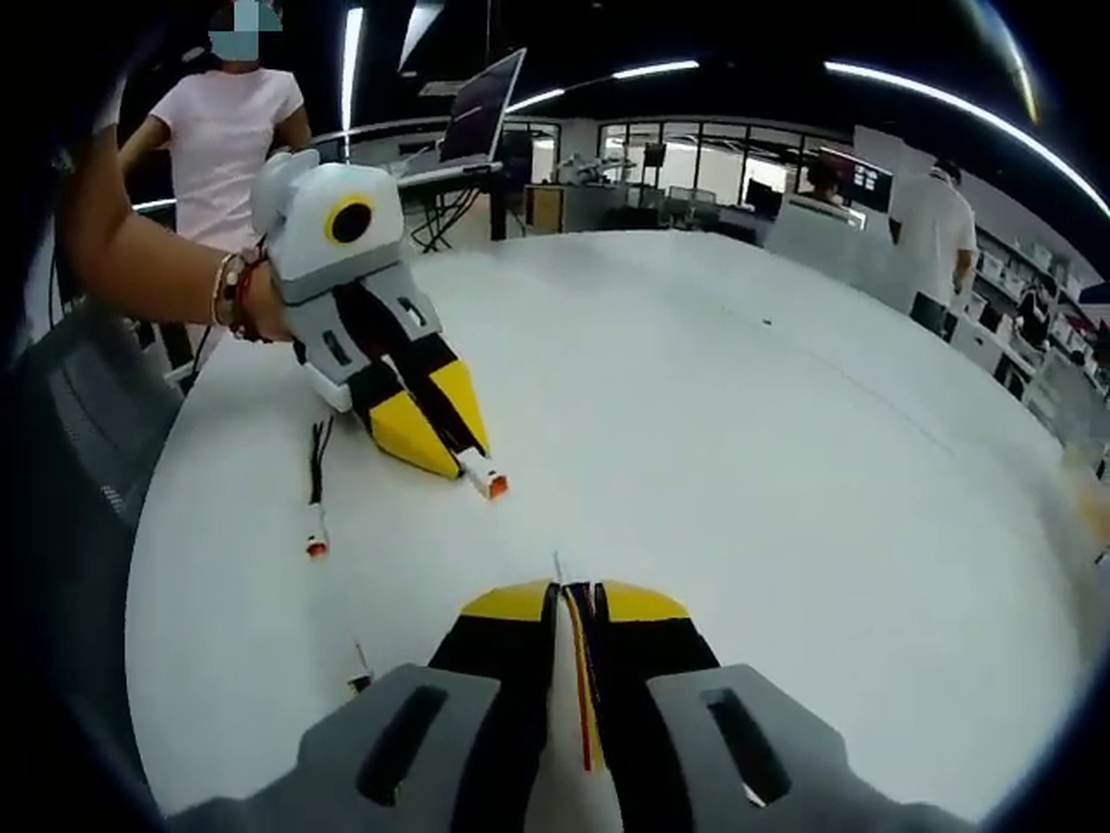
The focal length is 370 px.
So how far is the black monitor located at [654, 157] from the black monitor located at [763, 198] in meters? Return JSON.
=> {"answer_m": 1.473}
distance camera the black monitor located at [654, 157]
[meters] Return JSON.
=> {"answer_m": 3.642}
